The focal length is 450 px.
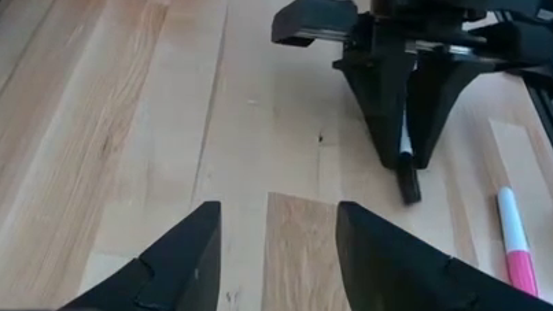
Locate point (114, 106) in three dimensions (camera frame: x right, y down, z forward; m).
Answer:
(-0.099, -0.030, 0.263)

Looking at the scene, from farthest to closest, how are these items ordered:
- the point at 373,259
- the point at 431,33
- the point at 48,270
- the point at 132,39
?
the point at 132,39 → the point at 431,33 → the point at 48,270 → the point at 373,259

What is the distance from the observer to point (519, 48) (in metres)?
0.28

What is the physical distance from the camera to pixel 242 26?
0.34m

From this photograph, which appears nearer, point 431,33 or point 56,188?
point 56,188

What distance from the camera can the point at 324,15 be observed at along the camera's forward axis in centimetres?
26.6

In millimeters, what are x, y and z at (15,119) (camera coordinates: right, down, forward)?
(-146, -20, 237)

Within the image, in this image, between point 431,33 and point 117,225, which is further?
point 431,33

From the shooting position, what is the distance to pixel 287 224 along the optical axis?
9.95 inches

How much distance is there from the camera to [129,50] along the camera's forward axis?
294 mm

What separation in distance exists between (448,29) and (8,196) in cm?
25.9

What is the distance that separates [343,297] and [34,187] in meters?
0.17

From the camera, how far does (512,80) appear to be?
409mm

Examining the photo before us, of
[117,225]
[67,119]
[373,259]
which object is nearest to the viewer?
[373,259]

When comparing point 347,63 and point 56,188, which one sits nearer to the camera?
point 56,188

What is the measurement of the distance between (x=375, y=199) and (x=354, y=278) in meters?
0.19

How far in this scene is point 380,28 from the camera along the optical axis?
27.0cm

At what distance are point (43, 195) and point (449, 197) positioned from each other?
247 mm

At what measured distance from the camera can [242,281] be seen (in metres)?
0.23

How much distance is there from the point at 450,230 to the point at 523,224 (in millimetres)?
60

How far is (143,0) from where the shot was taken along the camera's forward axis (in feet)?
1.07

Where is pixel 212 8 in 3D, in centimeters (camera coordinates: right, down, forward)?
(-5.1, -11.5, 34.4)

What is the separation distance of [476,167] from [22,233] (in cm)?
29.2
